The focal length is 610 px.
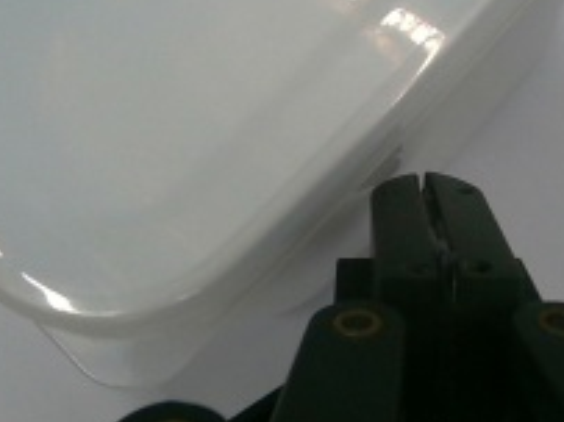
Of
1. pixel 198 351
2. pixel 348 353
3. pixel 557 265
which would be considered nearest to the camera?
pixel 348 353

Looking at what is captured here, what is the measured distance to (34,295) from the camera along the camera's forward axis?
0.157 meters

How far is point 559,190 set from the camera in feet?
0.424

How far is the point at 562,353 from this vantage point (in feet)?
0.208

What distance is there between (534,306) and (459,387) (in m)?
0.015

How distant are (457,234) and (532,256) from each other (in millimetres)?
52

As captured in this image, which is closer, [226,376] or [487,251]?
[487,251]

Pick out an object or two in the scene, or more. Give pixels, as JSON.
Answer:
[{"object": "container", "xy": [131, 68]}]

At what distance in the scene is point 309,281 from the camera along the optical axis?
14.8cm

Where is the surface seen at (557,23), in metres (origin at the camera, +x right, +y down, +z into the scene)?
(0.067, -0.046, 0.137)

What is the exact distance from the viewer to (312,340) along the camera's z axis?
0.072 metres

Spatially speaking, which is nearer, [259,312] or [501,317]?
[501,317]

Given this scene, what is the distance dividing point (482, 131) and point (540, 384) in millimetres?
87

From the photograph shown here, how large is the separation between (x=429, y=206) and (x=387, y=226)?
1.5 cm

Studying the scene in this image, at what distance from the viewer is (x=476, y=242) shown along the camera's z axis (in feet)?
0.273

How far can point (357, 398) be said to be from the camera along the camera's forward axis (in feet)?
0.200

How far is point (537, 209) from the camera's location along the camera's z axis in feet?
0.425

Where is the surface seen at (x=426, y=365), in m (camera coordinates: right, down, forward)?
(0.019, 0.020, 0.078)
